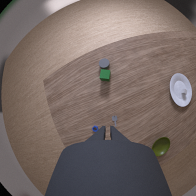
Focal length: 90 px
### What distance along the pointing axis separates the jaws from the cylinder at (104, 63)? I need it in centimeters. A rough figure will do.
32 centimeters along the approach axis.

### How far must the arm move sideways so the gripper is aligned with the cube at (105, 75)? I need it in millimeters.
13 millimeters to the left, roughly.

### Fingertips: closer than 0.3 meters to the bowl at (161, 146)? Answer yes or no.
No

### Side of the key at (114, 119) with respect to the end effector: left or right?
My answer: right.

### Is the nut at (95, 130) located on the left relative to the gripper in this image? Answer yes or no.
Yes

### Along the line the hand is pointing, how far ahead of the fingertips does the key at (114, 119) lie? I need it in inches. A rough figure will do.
Approx. 9 inches.

